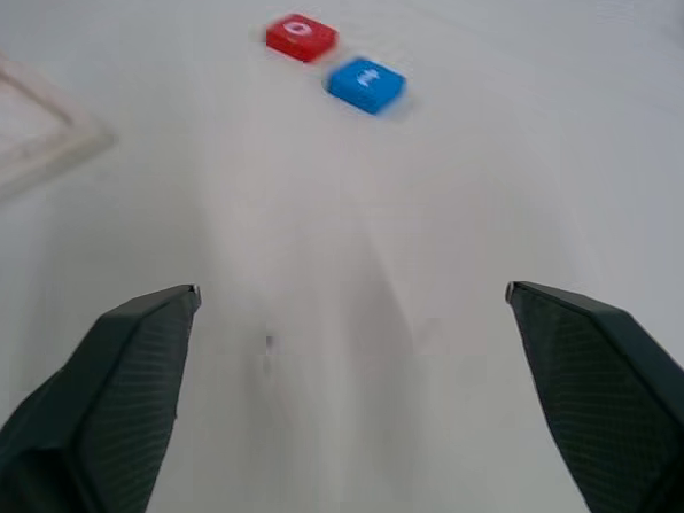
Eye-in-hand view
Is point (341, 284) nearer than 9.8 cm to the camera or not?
No.
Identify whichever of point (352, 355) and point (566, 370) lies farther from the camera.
point (352, 355)
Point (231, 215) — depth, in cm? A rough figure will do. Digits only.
19
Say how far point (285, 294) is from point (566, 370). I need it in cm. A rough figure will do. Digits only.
11
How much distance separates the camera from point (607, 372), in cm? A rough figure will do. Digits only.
7
